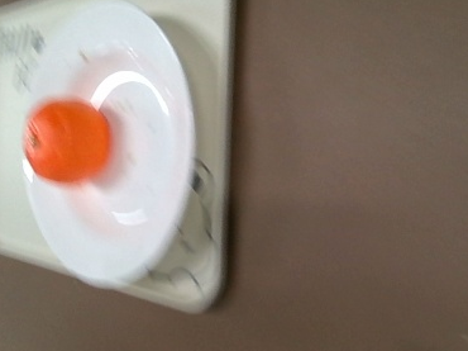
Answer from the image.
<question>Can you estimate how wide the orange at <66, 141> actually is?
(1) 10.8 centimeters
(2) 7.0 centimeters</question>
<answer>(2)</answer>
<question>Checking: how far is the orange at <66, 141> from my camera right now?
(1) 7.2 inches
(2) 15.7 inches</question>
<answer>(2)</answer>
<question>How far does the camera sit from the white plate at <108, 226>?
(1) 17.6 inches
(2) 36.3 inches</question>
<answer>(1)</answer>
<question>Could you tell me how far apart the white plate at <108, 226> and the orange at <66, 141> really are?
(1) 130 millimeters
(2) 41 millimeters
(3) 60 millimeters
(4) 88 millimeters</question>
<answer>(4)</answer>
